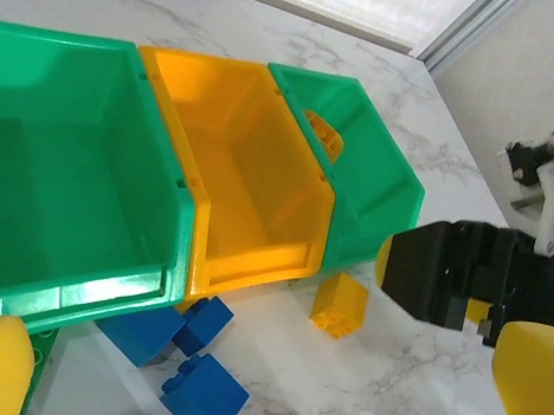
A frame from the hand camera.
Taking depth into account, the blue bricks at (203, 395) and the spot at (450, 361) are 29 cm apart.
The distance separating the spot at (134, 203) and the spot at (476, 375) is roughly 38 cm.
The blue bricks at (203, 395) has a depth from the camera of 28 cm.
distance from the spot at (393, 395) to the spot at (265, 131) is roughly 25 cm
